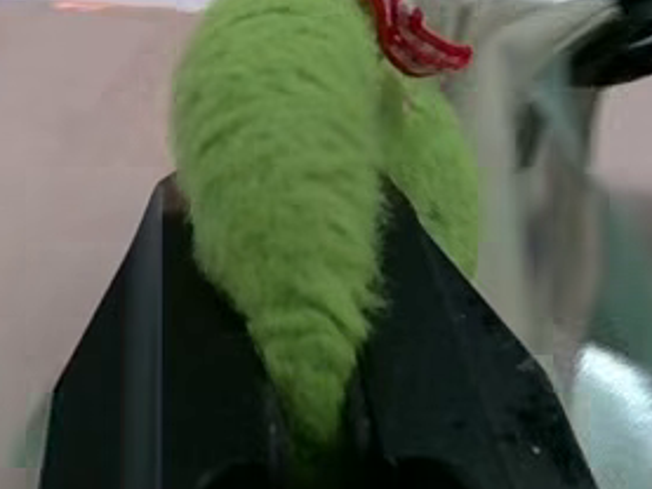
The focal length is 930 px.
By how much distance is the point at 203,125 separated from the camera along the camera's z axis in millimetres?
73

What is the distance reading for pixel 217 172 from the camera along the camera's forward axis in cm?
6.9

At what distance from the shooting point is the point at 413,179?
0.333 feet

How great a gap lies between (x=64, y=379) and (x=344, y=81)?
0.105ft

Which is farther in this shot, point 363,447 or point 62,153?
point 62,153

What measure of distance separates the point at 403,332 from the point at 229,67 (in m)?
0.025

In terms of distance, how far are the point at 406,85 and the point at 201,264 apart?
3.9cm

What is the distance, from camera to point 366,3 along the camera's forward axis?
9.1 cm

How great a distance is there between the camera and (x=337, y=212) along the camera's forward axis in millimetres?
68

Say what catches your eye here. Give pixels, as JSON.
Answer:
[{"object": "thin red cord", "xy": [403, 19]}]

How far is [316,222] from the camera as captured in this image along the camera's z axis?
0.219 ft

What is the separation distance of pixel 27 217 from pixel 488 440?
400 millimetres

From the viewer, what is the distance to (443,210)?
105mm

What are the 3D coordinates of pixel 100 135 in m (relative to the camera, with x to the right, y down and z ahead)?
(-0.124, -0.060, 0.501)

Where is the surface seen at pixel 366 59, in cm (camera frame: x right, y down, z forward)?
(0.3, -1.6, 8.1)

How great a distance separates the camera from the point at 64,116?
1.702ft
